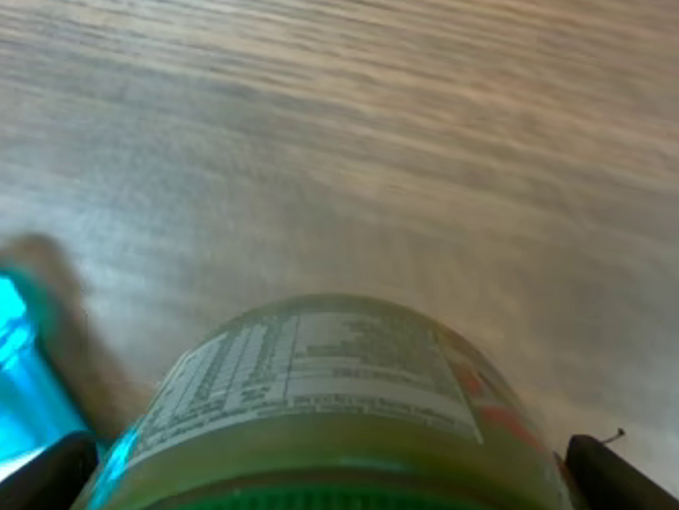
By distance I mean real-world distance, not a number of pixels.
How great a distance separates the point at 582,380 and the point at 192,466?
0.185 m

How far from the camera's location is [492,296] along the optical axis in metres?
0.215

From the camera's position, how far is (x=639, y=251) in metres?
0.197

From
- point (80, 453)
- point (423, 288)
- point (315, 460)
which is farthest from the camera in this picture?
point (423, 288)

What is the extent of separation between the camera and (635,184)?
0.189 metres

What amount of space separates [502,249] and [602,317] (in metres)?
0.038

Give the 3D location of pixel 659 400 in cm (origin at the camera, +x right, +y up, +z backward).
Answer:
(10.4, -4.7, -21.8)

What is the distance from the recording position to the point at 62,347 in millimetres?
272

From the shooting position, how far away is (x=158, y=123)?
0.711 ft

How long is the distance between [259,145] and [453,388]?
5.71 inches

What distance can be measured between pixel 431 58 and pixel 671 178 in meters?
0.076

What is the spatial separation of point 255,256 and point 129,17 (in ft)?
0.287

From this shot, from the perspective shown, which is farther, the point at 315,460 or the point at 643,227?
the point at 643,227

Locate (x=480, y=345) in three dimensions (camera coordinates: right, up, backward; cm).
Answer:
(4.7, -3.0, -22.4)

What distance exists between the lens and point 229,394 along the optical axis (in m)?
0.075

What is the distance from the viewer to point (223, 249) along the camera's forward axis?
23.2 cm

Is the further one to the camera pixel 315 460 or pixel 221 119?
pixel 221 119

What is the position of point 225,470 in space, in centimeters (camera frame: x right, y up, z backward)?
(-1.0, -2.0, -6.1)

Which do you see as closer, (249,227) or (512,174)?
(512,174)

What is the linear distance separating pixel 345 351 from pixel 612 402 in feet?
0.552

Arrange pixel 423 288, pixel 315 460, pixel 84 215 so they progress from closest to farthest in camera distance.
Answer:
pixel 315 460, pixel 423 288, pixel 84 215

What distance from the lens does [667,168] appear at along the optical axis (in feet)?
0.606

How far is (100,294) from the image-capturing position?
254mm
